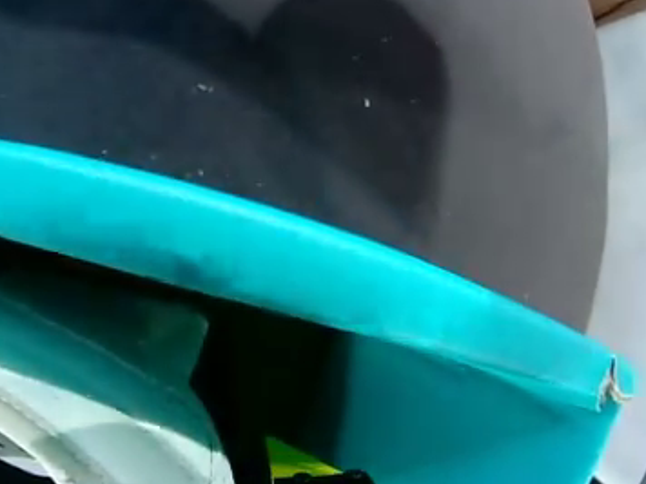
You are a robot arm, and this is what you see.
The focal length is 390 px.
The distance from the camera to point 265,339 is 16.5 cm.
Point 305,153 has a depth from the camera of 17.8 cm.
Seen from the camera, point 507,191 lies at a depth of 22.2 cm.
The z-distance from the camera to point 242,178 is 16.7 cm.
Point 391,423 sits 11.2 cm from the camera.
The camera is separated from point 225,35 by 16.5 cm.
